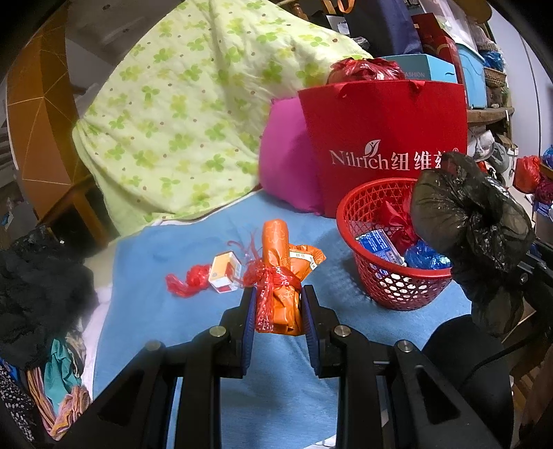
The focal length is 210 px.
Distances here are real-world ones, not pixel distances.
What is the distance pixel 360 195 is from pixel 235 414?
1.353 feet

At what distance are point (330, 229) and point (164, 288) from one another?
0.475 meters

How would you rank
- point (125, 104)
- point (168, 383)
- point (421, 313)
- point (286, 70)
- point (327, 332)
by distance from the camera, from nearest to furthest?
1. point (168, 383)
2. point (327, 332)
3. point (421, 313)
4. point (286, 70)
5. point (125, 104)

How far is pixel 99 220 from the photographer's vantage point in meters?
0.841

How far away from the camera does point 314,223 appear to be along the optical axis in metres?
0.548

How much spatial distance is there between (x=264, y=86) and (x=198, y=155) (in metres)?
0.476

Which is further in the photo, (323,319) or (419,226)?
(419,226)

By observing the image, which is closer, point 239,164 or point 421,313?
point 421,313

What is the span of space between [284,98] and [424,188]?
777mm

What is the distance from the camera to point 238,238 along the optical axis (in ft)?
1.998

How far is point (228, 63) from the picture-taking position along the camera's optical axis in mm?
679

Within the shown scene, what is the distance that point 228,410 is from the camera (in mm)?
228

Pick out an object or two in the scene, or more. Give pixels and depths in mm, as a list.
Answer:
- big red paper bag (387, 138): 307 mm
- blue cloth (194, 311): 428 mm
- small box (225, 273): 419 mm
- red basket (349, 214): 330 mm

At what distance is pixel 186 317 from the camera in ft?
1.371

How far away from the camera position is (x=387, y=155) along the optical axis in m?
0.330

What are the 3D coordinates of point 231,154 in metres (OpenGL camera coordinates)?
(-0.220, 0.407, -0.982)

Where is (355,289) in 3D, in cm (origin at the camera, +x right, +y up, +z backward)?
(13.9, -9.4, -34.2)

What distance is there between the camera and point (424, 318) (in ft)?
0.831
